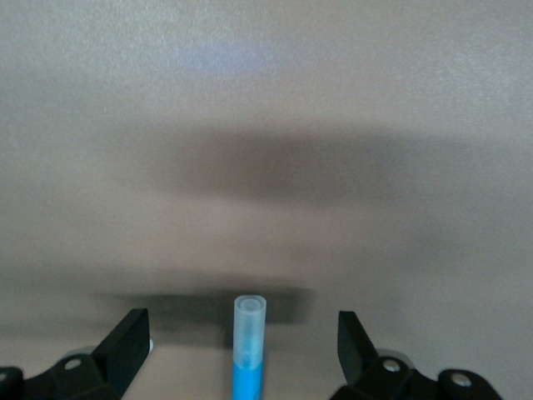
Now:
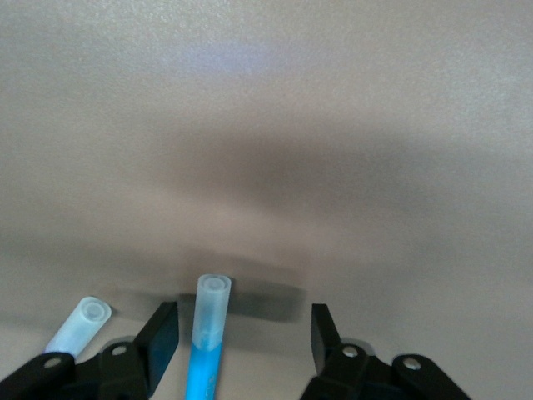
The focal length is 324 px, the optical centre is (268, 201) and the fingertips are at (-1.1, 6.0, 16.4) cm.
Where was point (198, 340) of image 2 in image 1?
[240, 361]
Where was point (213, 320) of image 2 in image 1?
[253, 340]
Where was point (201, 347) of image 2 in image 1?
[244, 367]
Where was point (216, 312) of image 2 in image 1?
[255, 333]
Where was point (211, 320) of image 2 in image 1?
[251, 341]
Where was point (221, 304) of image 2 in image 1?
[259, 325]
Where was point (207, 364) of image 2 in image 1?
[251, 383]
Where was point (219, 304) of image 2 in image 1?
[257, 325]
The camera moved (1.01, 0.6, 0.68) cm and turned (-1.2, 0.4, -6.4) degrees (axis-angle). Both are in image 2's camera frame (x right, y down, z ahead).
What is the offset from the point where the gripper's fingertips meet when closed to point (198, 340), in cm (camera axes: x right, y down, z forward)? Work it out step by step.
Match in image 1: (240, 361)
Lens distortion: small
Without the rotation = (240, 361) rotated by (1.2, -0.4, 6.4) degrees = (221, 349)
Parallax in x = 221 - 198 = 23 px
Pixels from centre = 221 - 268 = -47 px
Depth = (focal length · move right - pixels from centre · move ahead) / parallax = (324 · 1.01 - (-47) · 0.68) / 23 = (327.24 - (-31.96)) / 23 = 359.2 / 23 = 15.6 cm
Right of the camera = (x - centre x) · depth / focal length = (198 - 268) · 15.6 / 324 = -3.4 cm
Down from the camera = (y - centre y) · depth / focal length = (340 - 201) · 15.6 / 324 = 6.7 cm
Offset = (right, down, depth) - fingertips = (-3.4, 6.7, 15.6) - (-1.1, 6.0, 16.4) = (-2.3, 0.7, -0.8) cm
Between the fingers? maybe
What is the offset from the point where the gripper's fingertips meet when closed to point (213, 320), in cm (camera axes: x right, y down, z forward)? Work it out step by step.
Match in image 1: (253, 340)
Lens distortion: small
Without the rotation = (253, 340) rotated by (1.2, -0.4, 6.4) degrees = (236, 329)
Parallax in x = 236 - 213 = 23 px
Pixels from centre = 236 - 268 = -32 px
Depth = (focal length · move right - pixels from centre · move ahead) / parallax = (324 · 1.01 - (-32) · 0.68) / 23 = (327.24 - (-21.76)) / 23 = 349 / 23 = 15.2 cm
Right of the camera = (x - centre x) · depth / focal length = (213 - 268) · 15.2 / 324 = -2.6 cm
Down from the camera = (y - centre y) · depth / focal length = (320 - 201) · 15.2 / 324 = 5.6 cm
Offset = (right, down, depth) - fingertips = (-2.6, 5.6, 15.2) - (-1.1, 6.0, 16.4) = (-1.5, -0.4, -1.2) cm
Between the fingers? yes
